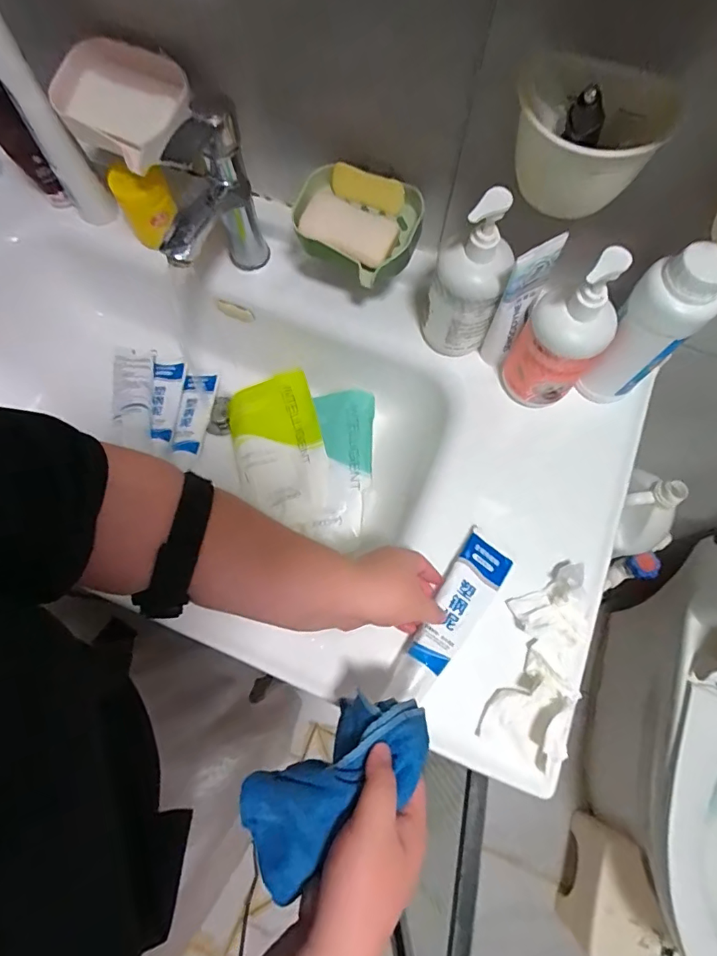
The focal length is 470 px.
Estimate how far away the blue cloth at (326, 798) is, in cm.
32.8
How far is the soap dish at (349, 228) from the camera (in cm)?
50.1
